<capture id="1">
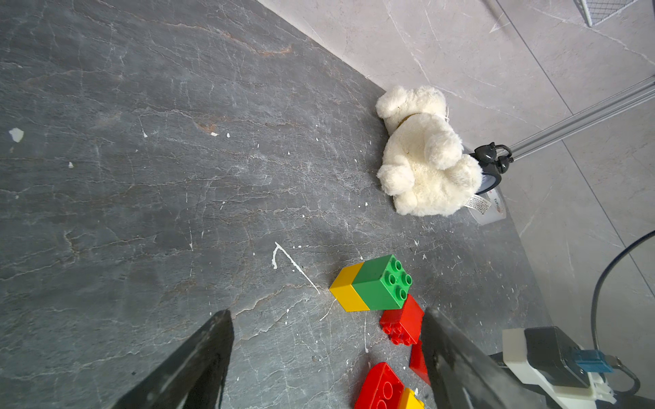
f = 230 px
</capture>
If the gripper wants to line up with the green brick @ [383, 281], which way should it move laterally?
right
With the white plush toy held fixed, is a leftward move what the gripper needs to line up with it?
no
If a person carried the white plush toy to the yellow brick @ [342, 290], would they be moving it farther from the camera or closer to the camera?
closer
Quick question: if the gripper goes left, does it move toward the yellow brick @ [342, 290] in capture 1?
no
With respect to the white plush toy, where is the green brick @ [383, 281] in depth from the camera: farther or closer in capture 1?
closer
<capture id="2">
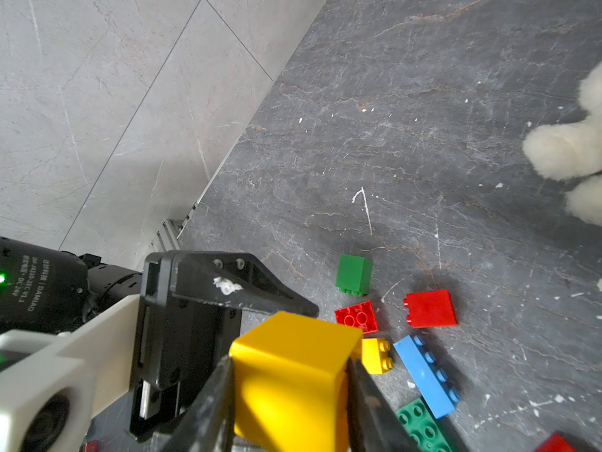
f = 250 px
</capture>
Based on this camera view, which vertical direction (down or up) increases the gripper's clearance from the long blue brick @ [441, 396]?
up
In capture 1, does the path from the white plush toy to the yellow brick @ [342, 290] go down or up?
down
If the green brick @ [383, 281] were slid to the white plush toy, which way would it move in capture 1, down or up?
up
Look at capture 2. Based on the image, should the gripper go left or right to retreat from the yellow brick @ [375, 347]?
left
